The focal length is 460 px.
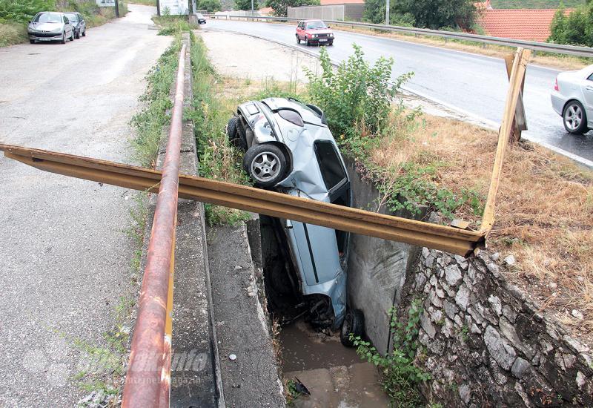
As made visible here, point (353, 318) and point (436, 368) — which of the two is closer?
point (436, 368)

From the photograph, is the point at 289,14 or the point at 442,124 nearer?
the point at 442,124

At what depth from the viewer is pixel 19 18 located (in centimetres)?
2292

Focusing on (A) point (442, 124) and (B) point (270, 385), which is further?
(A) point (442, 124)

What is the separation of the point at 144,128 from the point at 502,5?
8106 cm

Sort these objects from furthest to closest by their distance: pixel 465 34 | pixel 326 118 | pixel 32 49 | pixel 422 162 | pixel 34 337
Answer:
1. pixel 465 34
2. pixel 32 49
3. pixel 326 118
4. pixel 422 162
5. pixel 34 337

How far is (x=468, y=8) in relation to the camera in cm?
4284

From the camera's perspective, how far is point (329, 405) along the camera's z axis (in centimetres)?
539

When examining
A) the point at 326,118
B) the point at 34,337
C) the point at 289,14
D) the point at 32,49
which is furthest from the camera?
the point at 289,14

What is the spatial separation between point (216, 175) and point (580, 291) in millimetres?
3838

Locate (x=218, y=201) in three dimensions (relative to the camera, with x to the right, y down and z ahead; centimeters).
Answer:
(-62, -2, 369)

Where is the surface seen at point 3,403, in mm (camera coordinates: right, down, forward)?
(-1590, 1084, 2510)

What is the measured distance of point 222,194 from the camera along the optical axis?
145 inches

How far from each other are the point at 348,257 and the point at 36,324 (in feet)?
15.9

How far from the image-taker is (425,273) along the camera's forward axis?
205 inches

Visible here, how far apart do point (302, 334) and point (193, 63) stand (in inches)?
339

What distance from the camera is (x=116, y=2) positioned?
4784 cm

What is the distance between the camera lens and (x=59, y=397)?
254 cm

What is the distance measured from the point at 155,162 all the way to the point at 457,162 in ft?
12.7

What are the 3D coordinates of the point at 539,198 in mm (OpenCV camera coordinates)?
(2669, -61, 5086)

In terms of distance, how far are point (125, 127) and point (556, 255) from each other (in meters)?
6.46

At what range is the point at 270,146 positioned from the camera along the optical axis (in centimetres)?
598

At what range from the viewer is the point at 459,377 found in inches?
177
